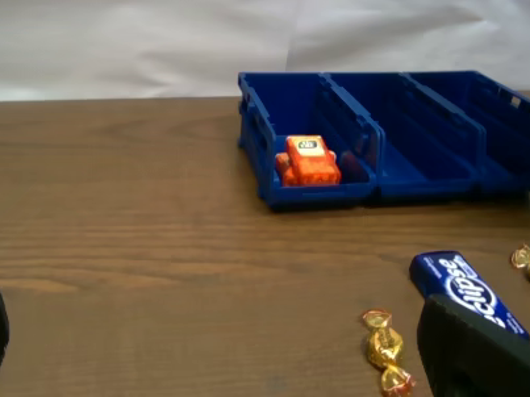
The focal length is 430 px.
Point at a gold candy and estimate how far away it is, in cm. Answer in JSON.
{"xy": [384, 338], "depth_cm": 27.4}
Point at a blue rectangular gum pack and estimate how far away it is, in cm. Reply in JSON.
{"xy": [442, 274], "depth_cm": 30.6}
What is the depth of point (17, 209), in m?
0.39
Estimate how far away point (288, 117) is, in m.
0.50
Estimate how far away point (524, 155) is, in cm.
43.7
